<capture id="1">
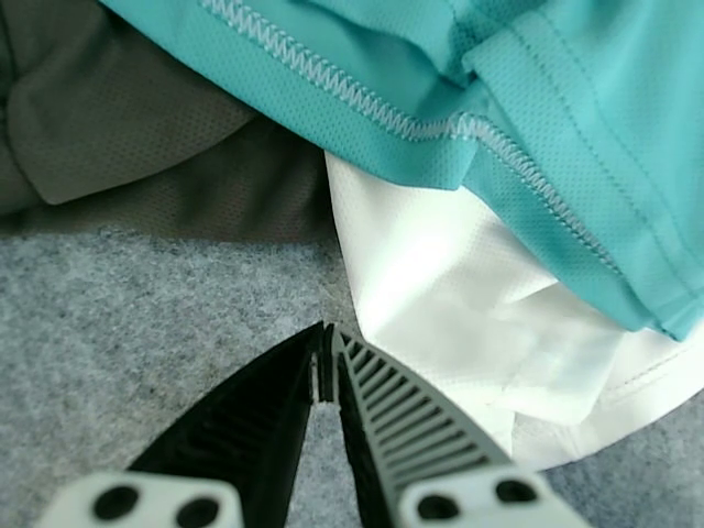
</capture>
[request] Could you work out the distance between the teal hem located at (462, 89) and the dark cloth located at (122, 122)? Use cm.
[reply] 7.4
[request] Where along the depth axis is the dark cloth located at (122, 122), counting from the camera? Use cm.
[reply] 10.9
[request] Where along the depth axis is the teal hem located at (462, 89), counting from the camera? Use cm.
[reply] 10.8
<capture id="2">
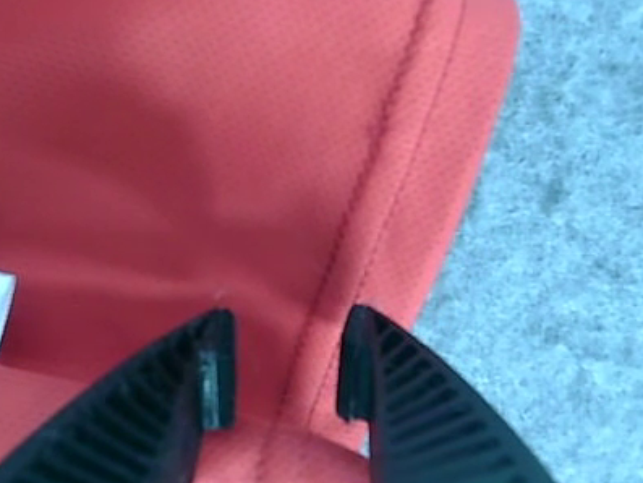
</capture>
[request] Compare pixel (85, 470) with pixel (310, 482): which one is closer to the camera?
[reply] pixel (85, 470)
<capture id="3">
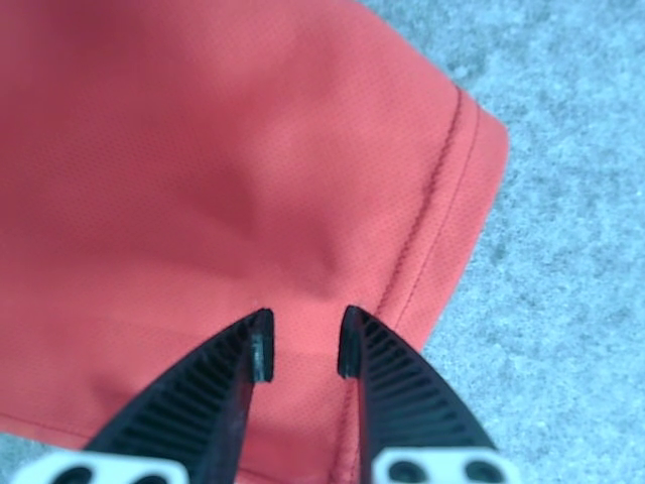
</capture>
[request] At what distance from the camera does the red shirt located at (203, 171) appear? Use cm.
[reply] 14.3
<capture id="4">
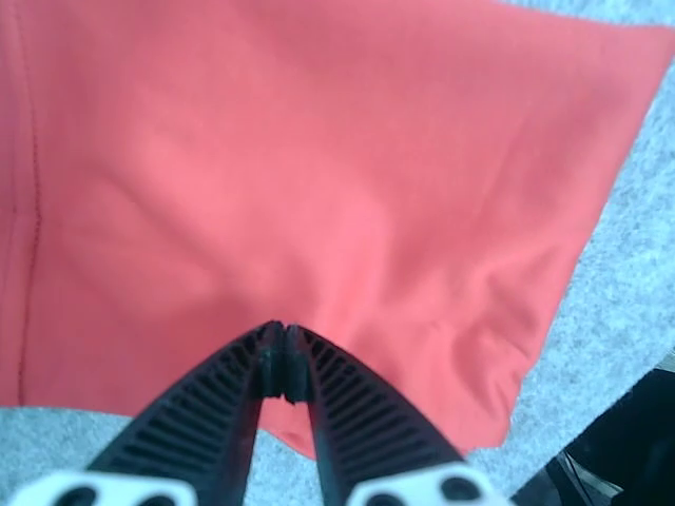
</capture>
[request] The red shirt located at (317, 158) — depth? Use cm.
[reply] 15.9
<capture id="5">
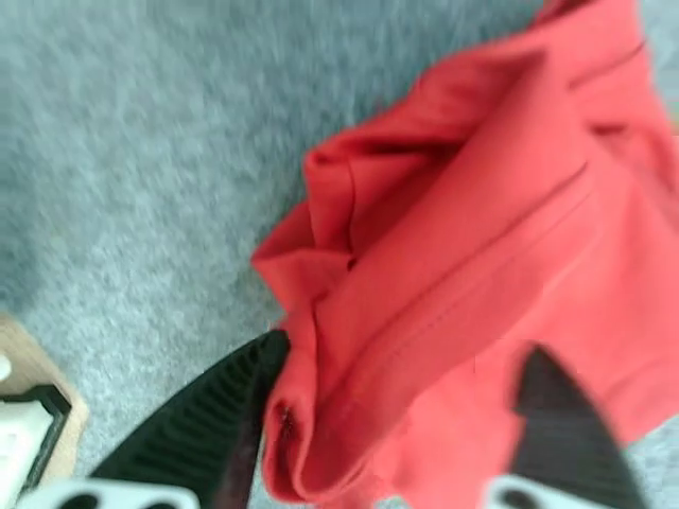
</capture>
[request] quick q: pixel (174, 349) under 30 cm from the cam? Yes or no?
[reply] Yes
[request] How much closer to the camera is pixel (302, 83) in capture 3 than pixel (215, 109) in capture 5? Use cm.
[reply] 5.6
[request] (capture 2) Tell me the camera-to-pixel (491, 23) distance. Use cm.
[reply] 12.8
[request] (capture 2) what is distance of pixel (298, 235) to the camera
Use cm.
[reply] 13.4
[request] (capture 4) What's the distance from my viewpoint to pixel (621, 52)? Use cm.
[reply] 14.8
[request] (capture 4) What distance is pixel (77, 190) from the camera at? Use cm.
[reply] 16.2
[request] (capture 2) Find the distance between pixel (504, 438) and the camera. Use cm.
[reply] 9.1
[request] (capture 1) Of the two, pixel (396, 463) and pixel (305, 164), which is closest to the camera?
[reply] pixel (396, 463)
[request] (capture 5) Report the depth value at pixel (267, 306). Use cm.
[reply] 20.7
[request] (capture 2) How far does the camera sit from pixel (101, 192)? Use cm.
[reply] 13.2
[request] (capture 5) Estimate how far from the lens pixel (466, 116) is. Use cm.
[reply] 16.8
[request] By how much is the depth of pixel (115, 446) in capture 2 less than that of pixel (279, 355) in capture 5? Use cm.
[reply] 2.7
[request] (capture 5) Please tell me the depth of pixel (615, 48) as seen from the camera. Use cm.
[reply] 16.3
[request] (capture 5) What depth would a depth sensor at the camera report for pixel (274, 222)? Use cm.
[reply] 20.0
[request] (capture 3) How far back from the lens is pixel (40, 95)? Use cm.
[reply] 14.0
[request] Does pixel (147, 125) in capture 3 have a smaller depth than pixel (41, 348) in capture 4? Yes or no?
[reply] Yes
